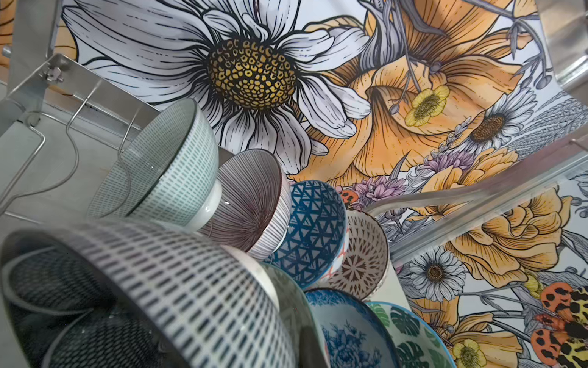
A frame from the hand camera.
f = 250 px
From the camera's viewpoint, the farther of the spot at (40,3) and the spot at (338,325) is the spot at (338,325).
Between the spot at (125,104) and the spot at (548,357), the one more in the foreground is the spot at (125,104).
The direct distance between the spot at (125,104) and the spot at (40,3) works out to 8.0 cm.
Of the spot at (204,120) and the spot at (556,255), the lower depth value goes to the spot at (204,120).
The camera sees the spot at (26,71) at a depth of 19.0 cm.
The vector from the spot at (548,357) to the spot at (26,71) has a length of 79.1 cm.
